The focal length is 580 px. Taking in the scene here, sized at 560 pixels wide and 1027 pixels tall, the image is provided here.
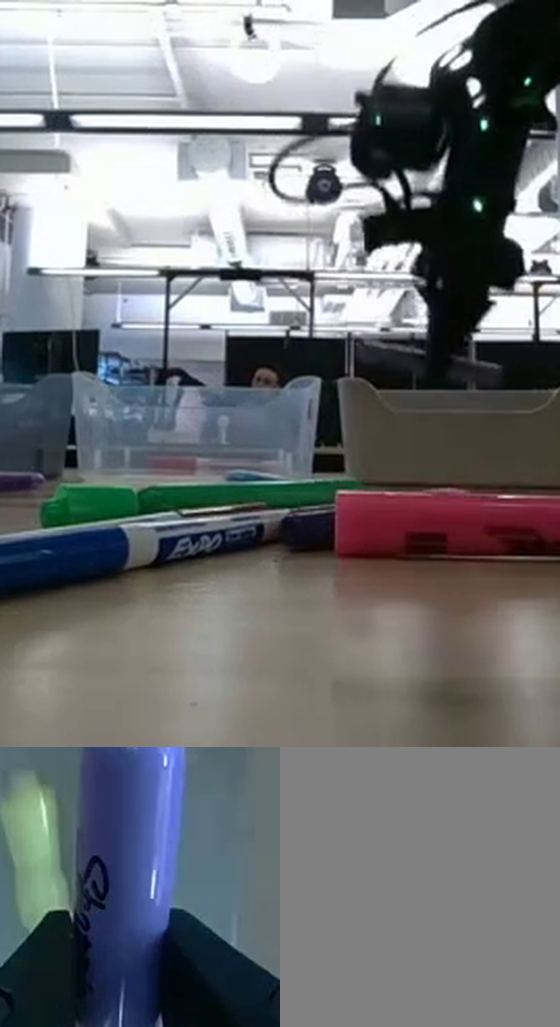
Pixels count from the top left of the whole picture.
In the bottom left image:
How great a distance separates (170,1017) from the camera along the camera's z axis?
0.092 m

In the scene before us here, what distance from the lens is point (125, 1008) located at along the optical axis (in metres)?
0.097

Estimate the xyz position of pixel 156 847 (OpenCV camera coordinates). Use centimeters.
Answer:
(0.2, -0.6, 9.2)

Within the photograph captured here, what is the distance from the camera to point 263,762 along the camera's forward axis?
0.204 m

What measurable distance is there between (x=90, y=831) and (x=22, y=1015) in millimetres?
34

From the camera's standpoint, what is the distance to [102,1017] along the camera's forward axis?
0.321 feet

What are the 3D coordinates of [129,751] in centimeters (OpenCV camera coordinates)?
(-0.2, -2.0, 8.6)

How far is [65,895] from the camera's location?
0.181m

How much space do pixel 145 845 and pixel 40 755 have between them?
0.102m

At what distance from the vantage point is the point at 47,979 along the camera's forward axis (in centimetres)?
7.6

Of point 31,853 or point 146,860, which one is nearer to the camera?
point 146,860

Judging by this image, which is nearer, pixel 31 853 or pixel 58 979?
pixel 58 979

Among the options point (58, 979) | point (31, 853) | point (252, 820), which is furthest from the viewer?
point (252, 820)

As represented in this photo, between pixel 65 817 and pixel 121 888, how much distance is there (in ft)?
0.318

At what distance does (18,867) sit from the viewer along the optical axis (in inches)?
6.83

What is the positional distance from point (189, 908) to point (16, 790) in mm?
77

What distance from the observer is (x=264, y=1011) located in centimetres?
7.1
